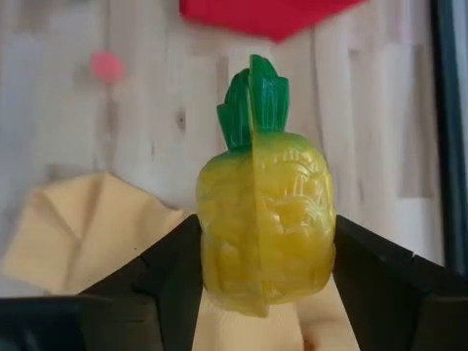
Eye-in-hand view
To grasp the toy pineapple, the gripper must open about 40 millimeters.
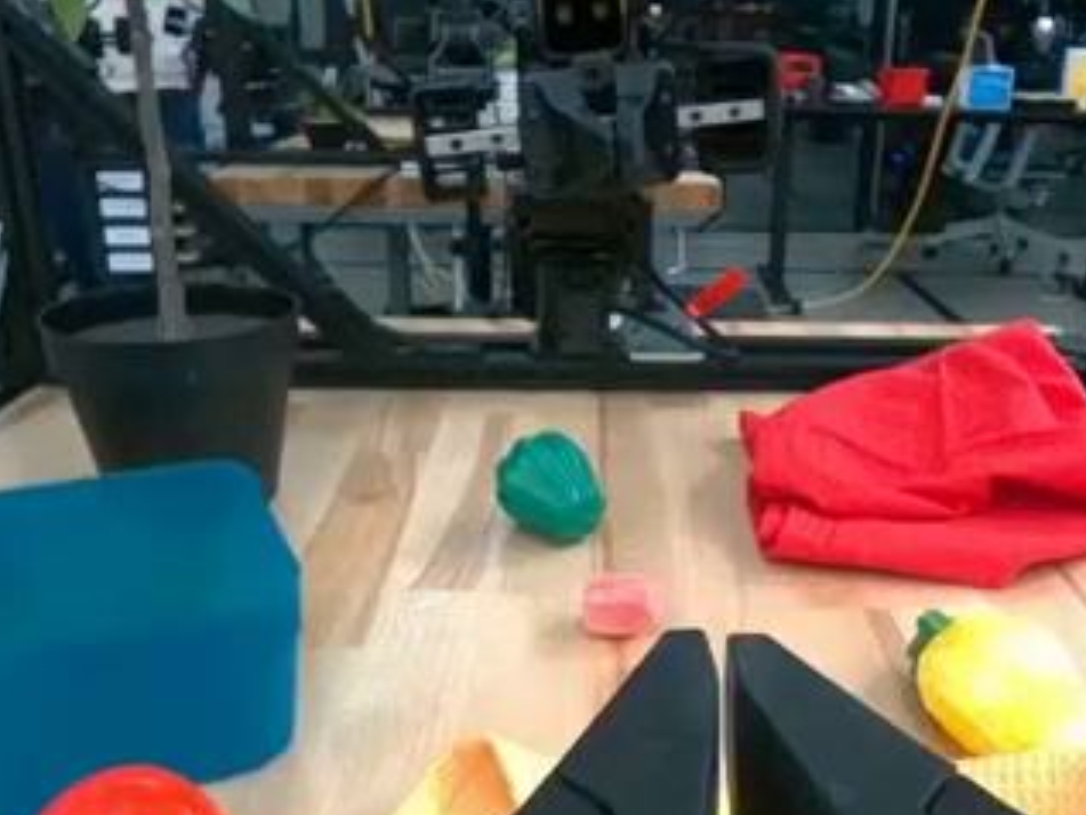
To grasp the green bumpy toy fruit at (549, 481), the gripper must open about 43 millimeters.
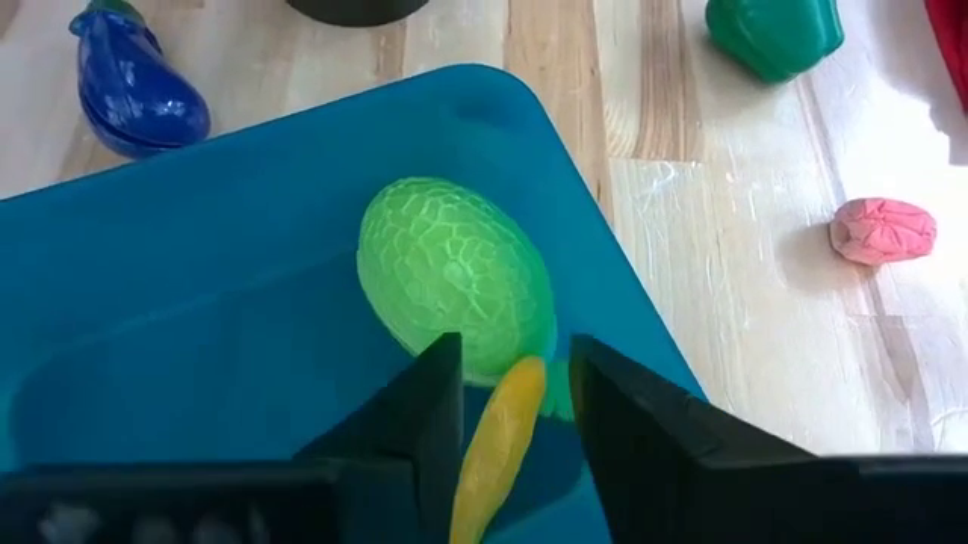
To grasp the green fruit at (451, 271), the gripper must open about 63 millimeters.
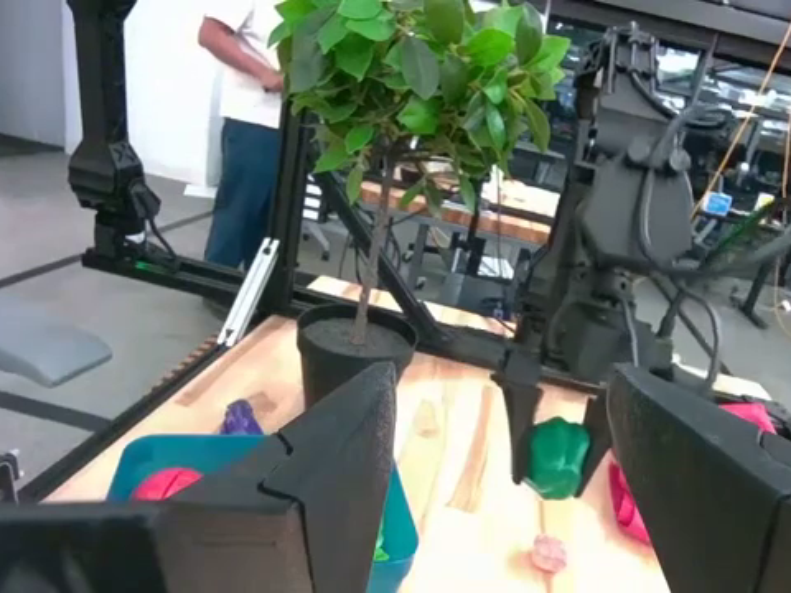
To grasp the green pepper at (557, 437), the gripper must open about 37 millimeters.
